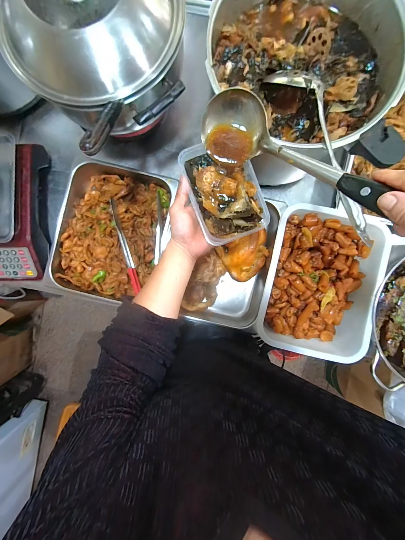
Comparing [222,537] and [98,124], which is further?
[98,124]

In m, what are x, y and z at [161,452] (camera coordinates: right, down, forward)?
(-0.038, 0.168, 0.209)

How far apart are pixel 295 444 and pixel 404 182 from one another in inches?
10.19

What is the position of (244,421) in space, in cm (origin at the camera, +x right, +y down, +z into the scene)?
(4.5, 16.2, 24.2)

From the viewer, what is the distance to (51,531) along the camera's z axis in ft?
0.535

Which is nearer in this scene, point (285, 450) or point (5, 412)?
point (285, 450)

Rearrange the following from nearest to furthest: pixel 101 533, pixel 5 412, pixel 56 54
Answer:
pixel 101 533 < pixel 56 54 < pixel 5 412

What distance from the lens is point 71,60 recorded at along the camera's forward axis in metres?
0.387

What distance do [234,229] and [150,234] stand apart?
261mm

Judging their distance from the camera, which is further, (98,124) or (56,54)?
(56,54)

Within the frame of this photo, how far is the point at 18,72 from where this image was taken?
370mm

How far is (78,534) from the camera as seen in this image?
15.6 centimetres

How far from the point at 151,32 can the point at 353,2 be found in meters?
0.373

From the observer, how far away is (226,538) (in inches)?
6.25

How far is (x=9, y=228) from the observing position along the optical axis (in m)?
0.487

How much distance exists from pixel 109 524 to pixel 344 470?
18.9cm

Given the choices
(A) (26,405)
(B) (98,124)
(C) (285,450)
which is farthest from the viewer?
(A) (26,405)

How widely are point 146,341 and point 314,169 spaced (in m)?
0.316

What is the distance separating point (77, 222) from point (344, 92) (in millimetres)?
624

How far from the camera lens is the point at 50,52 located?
0.379 metres

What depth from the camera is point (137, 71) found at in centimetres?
41.8

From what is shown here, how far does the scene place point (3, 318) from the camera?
104.4cm

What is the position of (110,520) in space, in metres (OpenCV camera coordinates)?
(-0.066, 0.180, 0.162)
